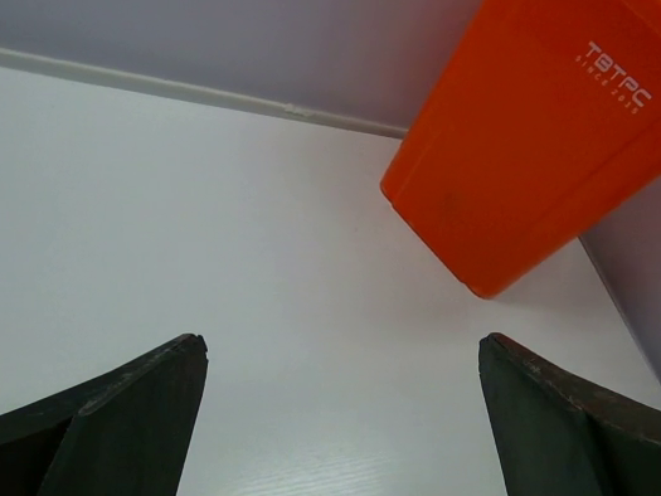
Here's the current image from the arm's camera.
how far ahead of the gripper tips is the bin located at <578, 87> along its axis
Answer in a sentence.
The axial distance from the jaws to the bin located at <578, 87> is 14.2 inches.
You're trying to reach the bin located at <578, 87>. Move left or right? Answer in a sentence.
Measured against the claw, the bin located at <578, 87> lies right.
